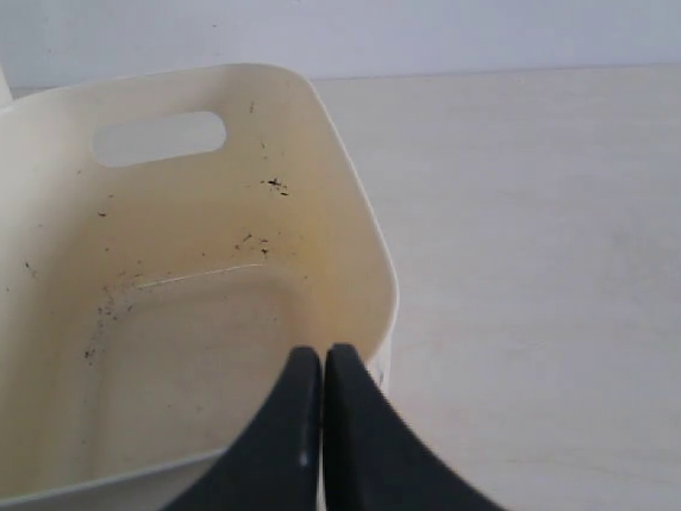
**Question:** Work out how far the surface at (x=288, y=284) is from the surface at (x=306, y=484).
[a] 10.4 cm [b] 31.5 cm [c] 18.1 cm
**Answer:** [b]

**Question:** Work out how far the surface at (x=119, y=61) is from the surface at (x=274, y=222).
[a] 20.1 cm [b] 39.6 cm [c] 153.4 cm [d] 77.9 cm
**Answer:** [b]

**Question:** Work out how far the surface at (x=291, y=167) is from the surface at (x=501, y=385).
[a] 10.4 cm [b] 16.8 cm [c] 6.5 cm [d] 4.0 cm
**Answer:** [b]

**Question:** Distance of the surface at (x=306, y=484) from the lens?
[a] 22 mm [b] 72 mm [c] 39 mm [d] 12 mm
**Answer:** [b]

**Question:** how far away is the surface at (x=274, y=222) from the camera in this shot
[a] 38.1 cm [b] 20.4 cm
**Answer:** [a]

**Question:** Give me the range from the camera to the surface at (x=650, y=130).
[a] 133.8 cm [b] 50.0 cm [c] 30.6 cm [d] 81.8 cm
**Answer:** [b]

